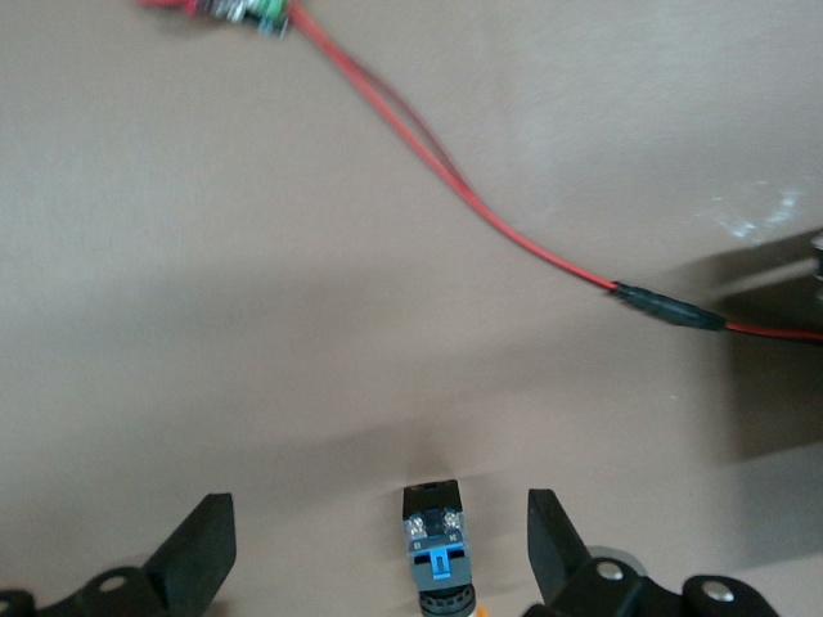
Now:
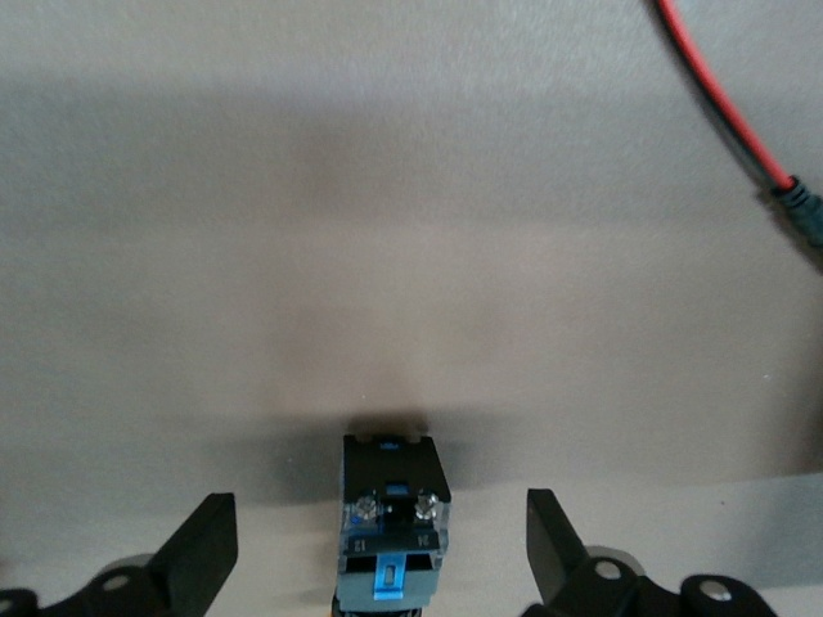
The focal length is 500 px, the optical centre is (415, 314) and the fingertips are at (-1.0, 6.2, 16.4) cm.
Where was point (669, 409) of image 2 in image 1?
[614, 431]
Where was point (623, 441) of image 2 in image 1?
[590, 460]
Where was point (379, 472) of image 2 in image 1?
[423, 503]
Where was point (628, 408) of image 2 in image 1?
[584, 436]
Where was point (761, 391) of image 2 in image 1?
[675, 407]
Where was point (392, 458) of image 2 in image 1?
[431, 494]
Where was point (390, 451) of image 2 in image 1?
[431, 491]
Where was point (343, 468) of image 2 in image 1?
[403, 504]
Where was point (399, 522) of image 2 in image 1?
[434, 526]
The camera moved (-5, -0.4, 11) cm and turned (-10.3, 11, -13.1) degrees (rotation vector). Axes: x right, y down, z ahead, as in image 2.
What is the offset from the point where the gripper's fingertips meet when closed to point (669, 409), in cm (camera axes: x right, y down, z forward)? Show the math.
Same point in image 1: (614, 431)
Lens distortion: small
Corrected for the turn = (614, 431) rotated by (10.3, -11, 13.1) degrees = (487, 364)
Shift in x = 487 − 669 = -182 px
Pixels from centre = 487 − 415 = 72 px
Depth = (focal length × move right − pixels from centre × move ahead) ÷ shift = (500 × (-5) − 72 × 11) ÷ (-182) = (-2500 − 792) ÷ (-182) = -3292 ÷ (-182) = 18.1 cm
Right of the camera = (x − centre x) × depth ÷ focal length = (669 − 415) × 18.1 ÷ 500 = 9.2 cm
Down from the camera = (y − centre y) × depth ÷ focal length = (409 − 314) × 18.1 ÷ 500 = 3.4 cm
Offset = (right, down, depth) − fingertips = (9.2, 3.4, 18.1) − (-1.0, 6.2, 16.4) = (10.2, -2.8, 1.7) cm
Is that point where the fingertips would close? no
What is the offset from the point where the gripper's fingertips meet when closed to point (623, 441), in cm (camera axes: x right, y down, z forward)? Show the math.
Same point in image 1: (590, 460)
Lens distortion: small
Corrected for the turn = (590, 460) rotated by (10.3, -11, 13.1) degrees = (459, 385)
Shift in x = 459 − 623 = -164 px
Pixels from centre = 459 − 415 = 44 px
Depth = (focal length × move right − pixels from centre × move ahead) ÷ shift = (500 × (-5) − 44 × 11) ÷ (-164) = (-2500 − 484) ÷ (-164) = -2984 ÷ (-164) = 18.2 cm
Right of the camera = (x − centre x) × depth ÷ focal length = (623 − 415) × 18.2 ÷ 500 = 7.6 cm
Down from the camera = (y − centre y) × depth ÷ focal length = (441 − 314) × 18.2 ÷ 500 = 4.6 cm
Offset = (right, down, depth) − fingertips = (7.6, 4.6, 18.2) − (-1.0, 6.2, 16.4) = (8.6, -1.6, 1.8) cm
Is that point where the fingertips would close? no
